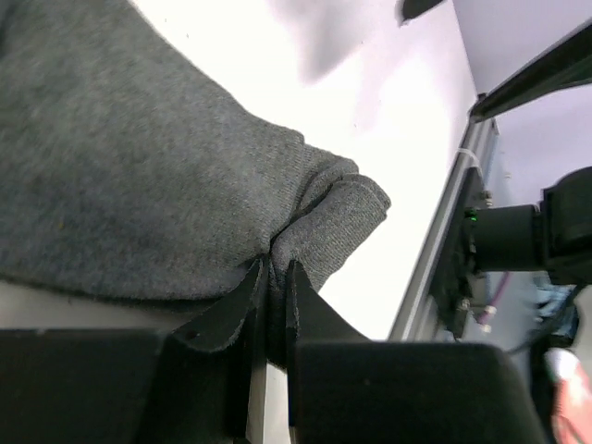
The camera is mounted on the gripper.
The distance between the lens and the spot at pixel (x=204, y=338) is 71 mm.
The camera is separated from the spot at pixel (x=154, y=277) by 117 mm.
As far as I can tell, the spot at pixel (x=297, y=203) is 163 mm from the camera.
